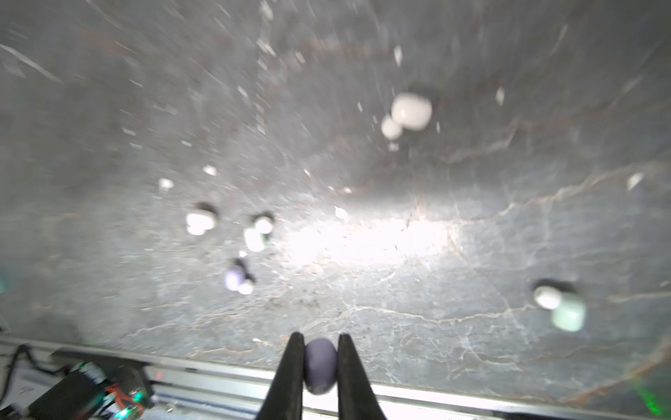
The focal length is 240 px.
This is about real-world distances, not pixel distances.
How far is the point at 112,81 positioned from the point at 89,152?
7.7 centimetres

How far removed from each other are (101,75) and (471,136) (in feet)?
0.939

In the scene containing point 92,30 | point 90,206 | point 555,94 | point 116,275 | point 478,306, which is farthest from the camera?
point 116,275

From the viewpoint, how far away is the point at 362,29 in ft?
0.447

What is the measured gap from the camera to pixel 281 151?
0.564 ft

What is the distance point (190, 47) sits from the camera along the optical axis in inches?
6.60

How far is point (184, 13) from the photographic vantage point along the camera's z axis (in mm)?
162

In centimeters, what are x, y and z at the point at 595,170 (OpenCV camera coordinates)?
(14.7, -2.0, 12.6)

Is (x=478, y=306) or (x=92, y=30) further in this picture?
(x=92, y=30)

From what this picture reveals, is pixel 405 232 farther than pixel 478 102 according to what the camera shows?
Yes

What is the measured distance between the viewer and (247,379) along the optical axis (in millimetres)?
264

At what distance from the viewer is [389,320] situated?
188 mm

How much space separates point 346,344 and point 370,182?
10.2 centimetres

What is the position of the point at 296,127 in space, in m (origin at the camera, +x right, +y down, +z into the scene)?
(-0.018, -0.054, 0.164)

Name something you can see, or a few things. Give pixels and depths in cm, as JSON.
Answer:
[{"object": "lilac earbud", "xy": [319, 366], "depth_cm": 8.1}]

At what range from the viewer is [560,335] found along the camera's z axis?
0.511ft

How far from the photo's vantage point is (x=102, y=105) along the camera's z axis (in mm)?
205

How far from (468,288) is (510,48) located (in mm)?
136
